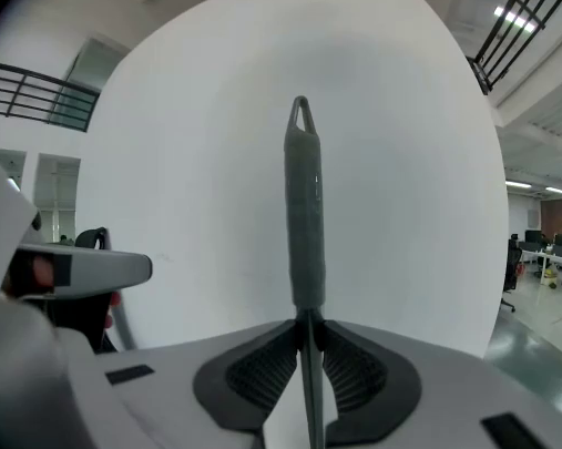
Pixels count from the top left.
<question>Say how much deeper point (190, 180) sits than point (431, 159). A rough figure will do.</question>
<answer>about 0.19 m</answer>
<question>Figure out whether the white wall @ (429, 173) or point (252, 118) is nearer the camera.</question>
<answer>the white wall @ (429, 173)</answer>
<question>How far back from the lens is point (340, 303)? A rough figure will do.</question>
<answer>about 0.26 m</answer>
<question>what depth is point (339, 249) at
A rough figure will do.</question>
<answer>about 0.26 m</answer>
<question>Please determine how far apart the white wall @ (429, 173) and point (431, 159) are. A rough figure will do.</question>
<answer>about 0.03 m</answer>
